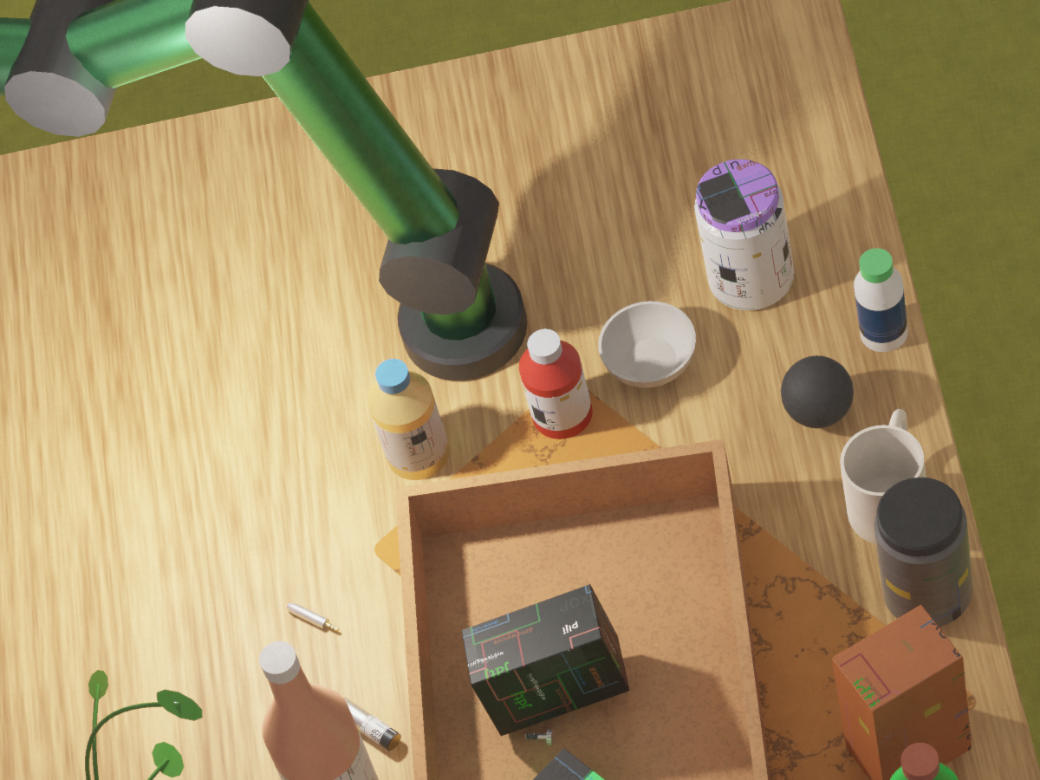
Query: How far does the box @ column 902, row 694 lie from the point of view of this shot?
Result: 280 centimeters
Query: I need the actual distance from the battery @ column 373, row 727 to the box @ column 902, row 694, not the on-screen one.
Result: 50 centimeters
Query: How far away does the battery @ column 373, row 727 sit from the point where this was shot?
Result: 302 centimeters
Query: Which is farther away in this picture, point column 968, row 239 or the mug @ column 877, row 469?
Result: Point column 968, row 239
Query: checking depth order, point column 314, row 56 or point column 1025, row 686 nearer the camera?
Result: Point column 314, row 56
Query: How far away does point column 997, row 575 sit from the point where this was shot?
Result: 380 centimeters
